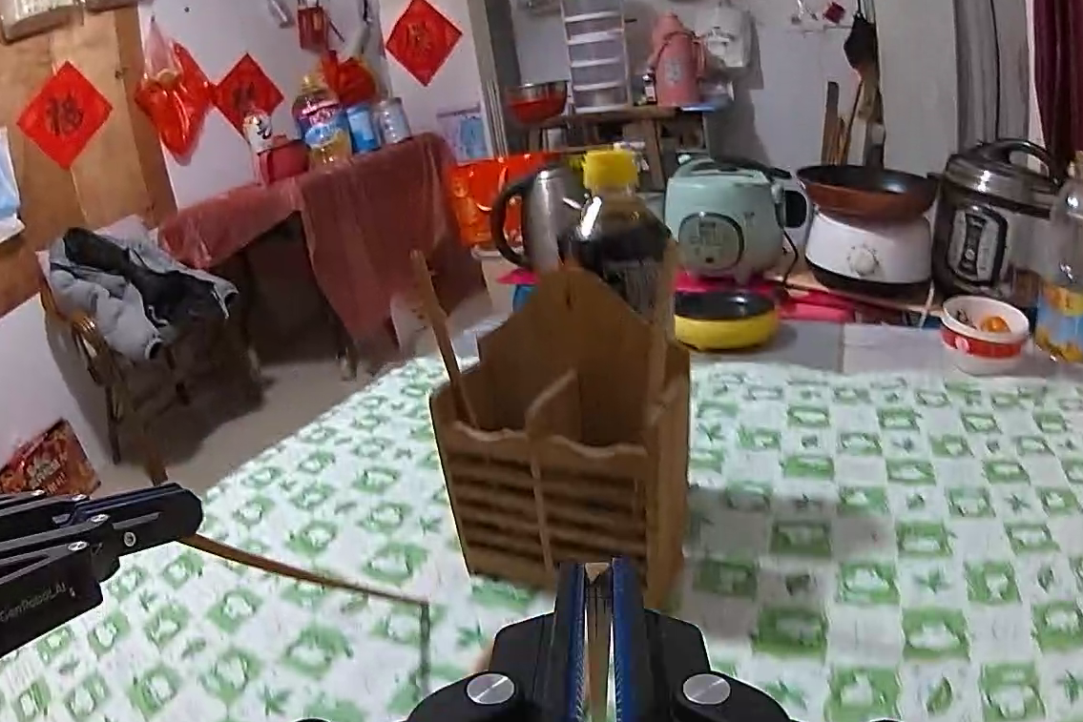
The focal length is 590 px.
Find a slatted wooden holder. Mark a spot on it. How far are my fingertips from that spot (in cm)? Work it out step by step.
Where the fingertips would meet: at (605, 586), depth ≈ 12.9 cm
Slatted wooden holder: at (570, 463), depth ≈ 32.5 cm
Ahead = object depth - fingertip depth = 32.5 - 12.9 = 19.6 cm
Right of the fingertips ≈ -1.8 cm
Down from the fingertips ≈ -1.5 cm
Straight-line distance = √(ahead² + right² + down²) = √(19.6² + (-1.8)² + (-1.5)²) = 19.7 cm
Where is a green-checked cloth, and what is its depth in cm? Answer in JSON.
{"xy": [962, 562], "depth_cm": 34.8}
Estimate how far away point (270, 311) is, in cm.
229.6
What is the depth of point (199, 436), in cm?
179.5
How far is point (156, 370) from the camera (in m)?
1.806
